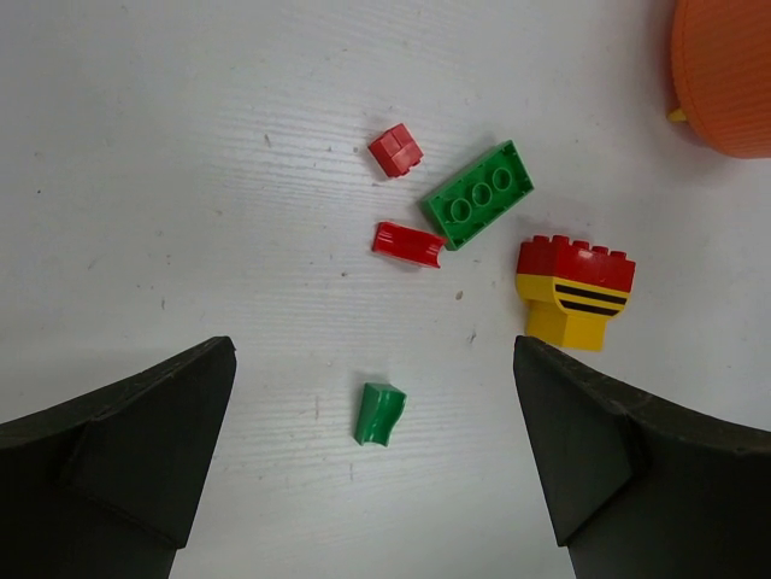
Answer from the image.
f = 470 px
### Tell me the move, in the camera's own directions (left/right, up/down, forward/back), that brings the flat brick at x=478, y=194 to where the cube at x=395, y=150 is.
4.6 centimetres left / 1.6 centimetres up / 2.8 centimetres back

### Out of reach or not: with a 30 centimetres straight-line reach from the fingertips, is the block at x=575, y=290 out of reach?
no

